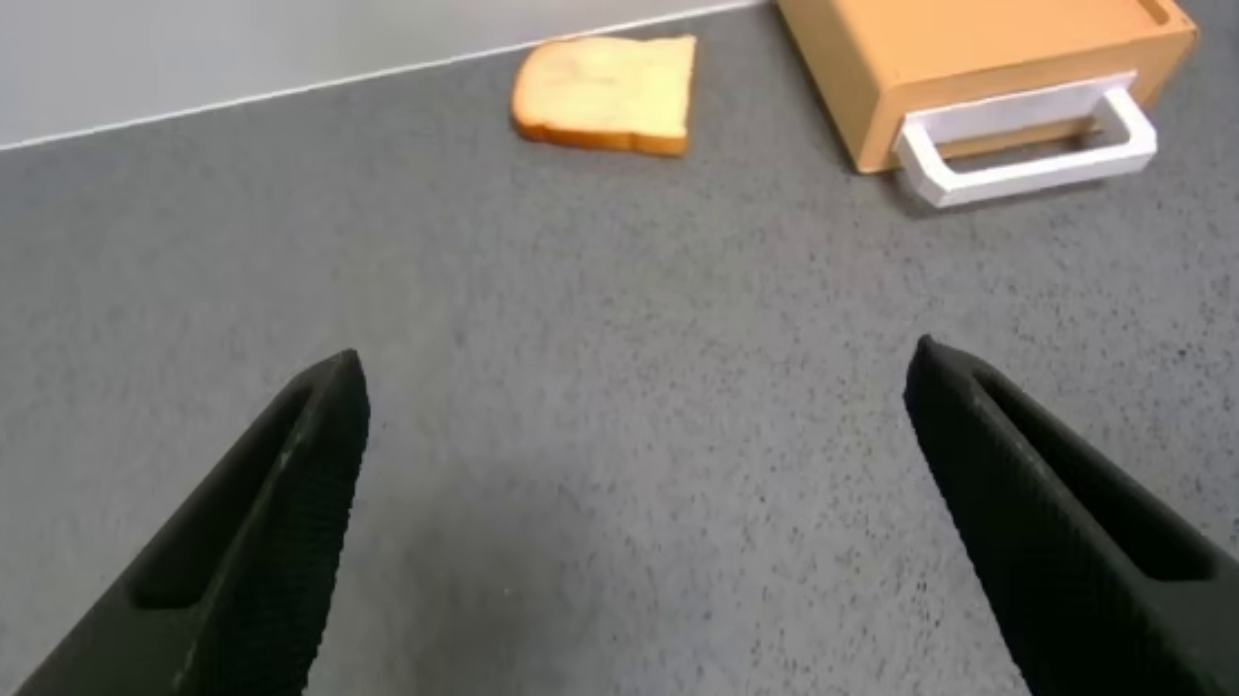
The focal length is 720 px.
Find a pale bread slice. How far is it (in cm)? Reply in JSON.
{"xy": [601, 85], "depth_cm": 52.8}
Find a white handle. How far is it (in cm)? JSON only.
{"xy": [1097, 99], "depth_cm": 46.1}
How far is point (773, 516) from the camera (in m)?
0.395
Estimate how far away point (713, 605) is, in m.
0.377
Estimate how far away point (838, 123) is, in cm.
50.1
